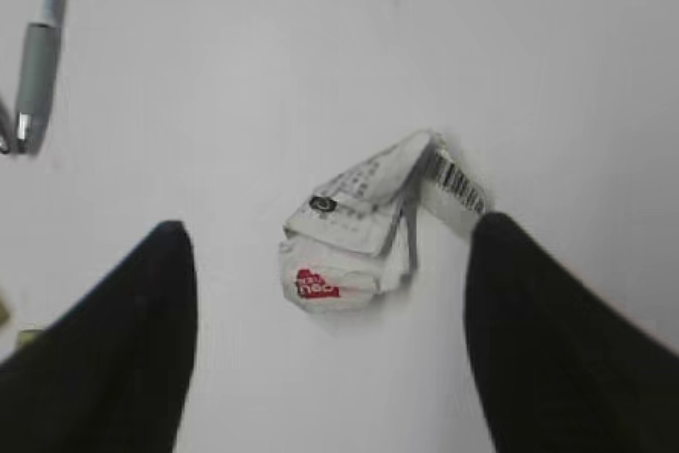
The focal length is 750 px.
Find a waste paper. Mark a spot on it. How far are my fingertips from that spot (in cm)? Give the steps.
Where the fingertips would meet: pixel (334, 278), depth ≈ 12.1 cm
Waste paper: pixel (370, 217), depth ≈ 26.6 cm
Forward = object depth - fingertip depth = 26.6 - 12.1 = 14.5 cm
Right of the fingertips ≈ 1.1 cm
Down from the fingertips ≈ 0.9 cm
Total distance = sqrt(forward^2 + right^2 + down^2) = sqrt(14.5^2 + 1.1^2 + 0.9^2) = 14.6 cm
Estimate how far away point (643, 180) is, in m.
0.273
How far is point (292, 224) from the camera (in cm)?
27.2
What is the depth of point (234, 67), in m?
0.300
